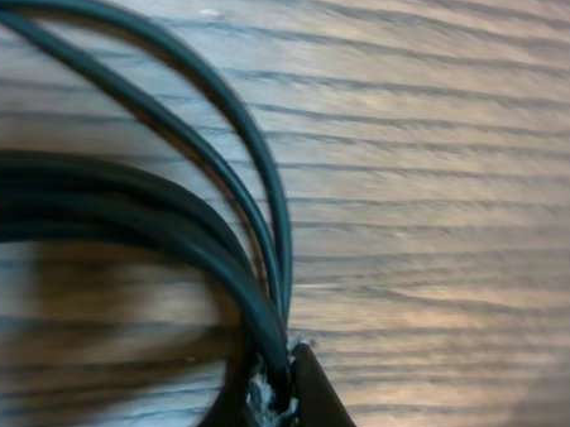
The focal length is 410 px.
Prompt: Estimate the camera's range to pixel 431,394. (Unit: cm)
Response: About 13.2 centimeters.

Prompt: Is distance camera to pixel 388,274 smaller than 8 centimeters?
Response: No.

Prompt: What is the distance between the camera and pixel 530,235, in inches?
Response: About 5.6 inches.

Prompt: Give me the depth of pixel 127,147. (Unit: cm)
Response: About 9.1 centimeters.

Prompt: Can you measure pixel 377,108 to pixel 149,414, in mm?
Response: About 99 millimeters.

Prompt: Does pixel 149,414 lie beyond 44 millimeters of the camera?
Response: Yes.

